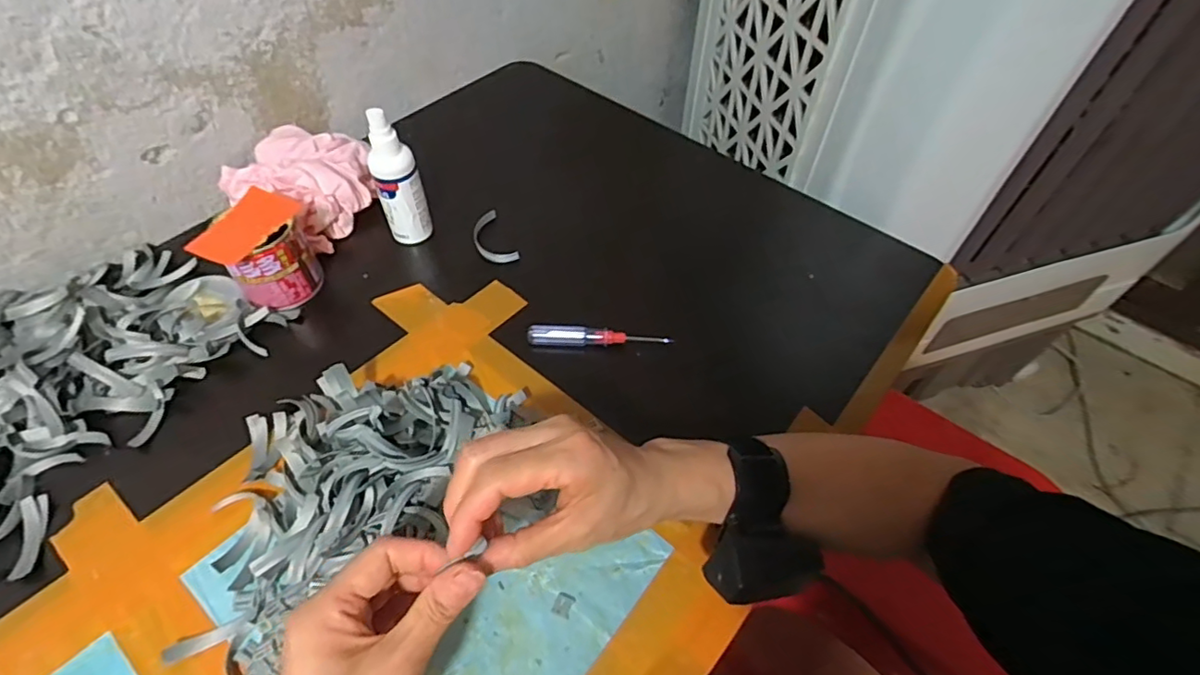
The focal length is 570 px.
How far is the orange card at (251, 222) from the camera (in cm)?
46.4
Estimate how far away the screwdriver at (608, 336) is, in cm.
48.6
